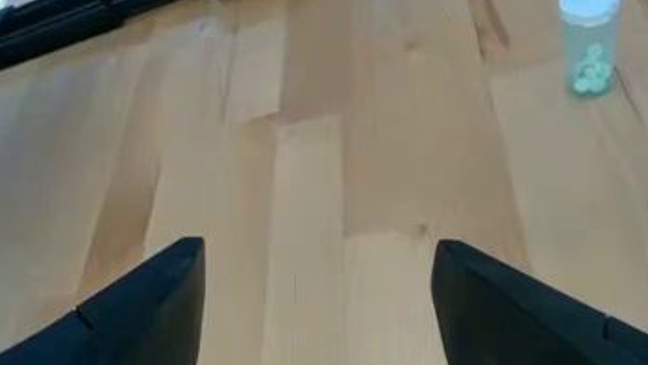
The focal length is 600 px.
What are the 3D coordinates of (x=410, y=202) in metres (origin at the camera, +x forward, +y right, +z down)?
(0.347, 0.048, 0.011)

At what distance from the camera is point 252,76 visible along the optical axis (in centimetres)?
46.5

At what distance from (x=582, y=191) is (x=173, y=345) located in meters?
0.28

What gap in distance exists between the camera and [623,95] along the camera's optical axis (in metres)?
0.34

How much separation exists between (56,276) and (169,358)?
0.37 meters

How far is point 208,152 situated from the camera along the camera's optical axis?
0.43 metres

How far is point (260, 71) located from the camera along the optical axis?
0.47 m

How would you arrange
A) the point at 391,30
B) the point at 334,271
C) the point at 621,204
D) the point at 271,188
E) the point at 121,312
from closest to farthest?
the point at 121,312 → the point at 621,204 → the point at 334,271 → the point at 271,188 → the point at 391,30

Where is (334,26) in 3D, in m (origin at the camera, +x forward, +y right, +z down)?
(0.466, 0.007, -0.121)

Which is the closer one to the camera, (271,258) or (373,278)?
(373,278)

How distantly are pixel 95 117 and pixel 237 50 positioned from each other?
14.0cm

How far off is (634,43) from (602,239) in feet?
0.44

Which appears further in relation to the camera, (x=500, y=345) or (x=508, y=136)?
(x=508, y=136)

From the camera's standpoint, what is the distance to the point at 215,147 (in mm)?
431

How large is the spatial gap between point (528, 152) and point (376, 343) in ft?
0.44

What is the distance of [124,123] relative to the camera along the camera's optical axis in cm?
48.7

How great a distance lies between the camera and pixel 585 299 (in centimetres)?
28.5

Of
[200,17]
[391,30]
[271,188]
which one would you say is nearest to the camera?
[271,188]

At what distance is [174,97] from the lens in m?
0.48

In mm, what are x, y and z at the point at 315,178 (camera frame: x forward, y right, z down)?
(382, -6, -3)

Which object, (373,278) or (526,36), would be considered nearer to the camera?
(373,278)

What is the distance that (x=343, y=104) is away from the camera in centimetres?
41.3
